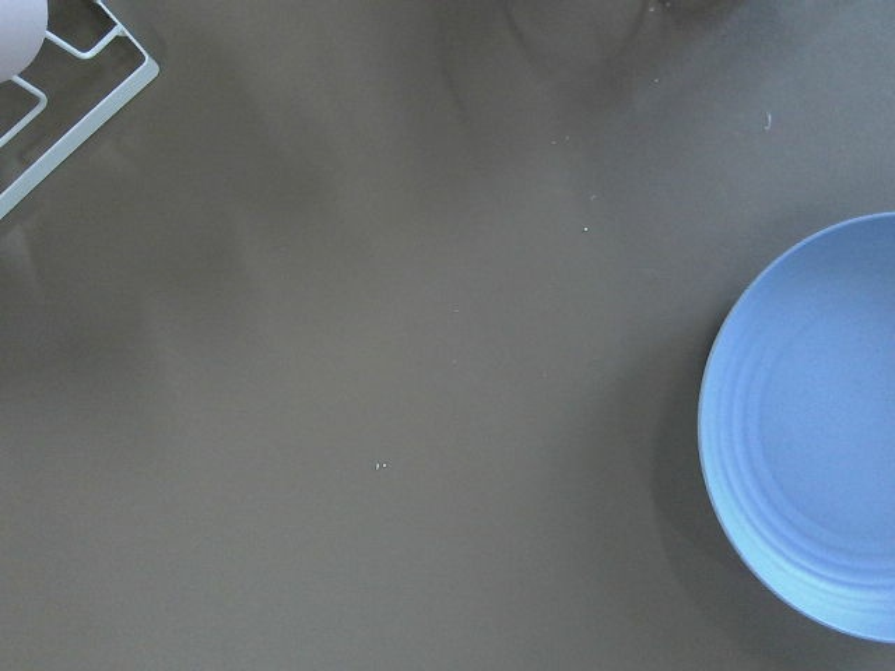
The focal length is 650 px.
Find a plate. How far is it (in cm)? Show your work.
Pixel: (797, 399)
Opposite edges: (797, 245), (797, 608)
Apparent size = 608 - 245 = 363 px
Real size ~ 19.0 cm
Depth = focal length * real size / apparent size = 650 * 19.0 / 363 = 34.0 cm
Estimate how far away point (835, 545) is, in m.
0.358
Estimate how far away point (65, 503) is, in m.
0.360
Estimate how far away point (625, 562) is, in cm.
36.3
